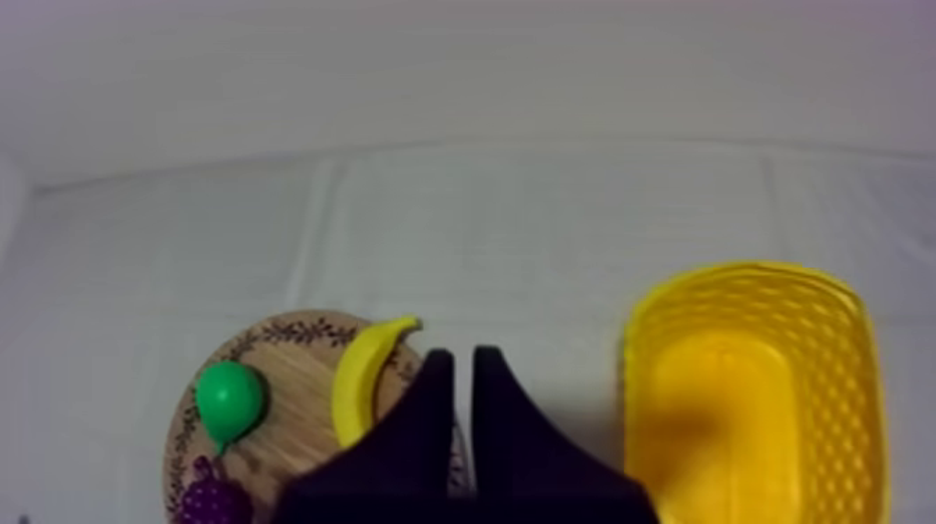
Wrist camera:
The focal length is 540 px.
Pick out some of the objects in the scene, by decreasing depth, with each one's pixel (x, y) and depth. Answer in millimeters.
round wooden plate: [297, 354]; 474 mm
yellow toy banana: [358, 368]; 421 mm
green toy fruit: [229, 395]; 417 mm
yellow plastic basket: [752, 393]; 391 mm

